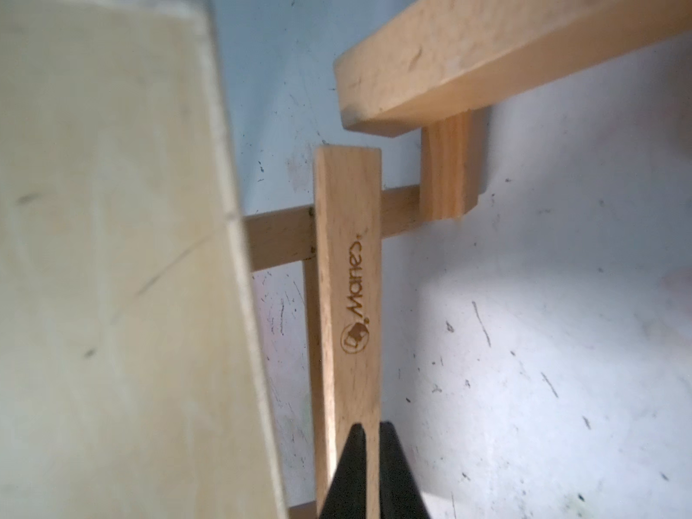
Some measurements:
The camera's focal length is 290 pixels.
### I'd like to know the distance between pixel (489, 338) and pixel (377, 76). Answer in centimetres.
10.2 centimetres

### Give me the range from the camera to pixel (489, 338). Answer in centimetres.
11.9 centimetres

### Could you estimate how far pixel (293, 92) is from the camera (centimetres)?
18.8 centimetres

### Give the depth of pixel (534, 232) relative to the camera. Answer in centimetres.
10.3 centimetres

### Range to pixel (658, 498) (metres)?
0.087 metres

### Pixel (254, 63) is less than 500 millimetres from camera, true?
yes

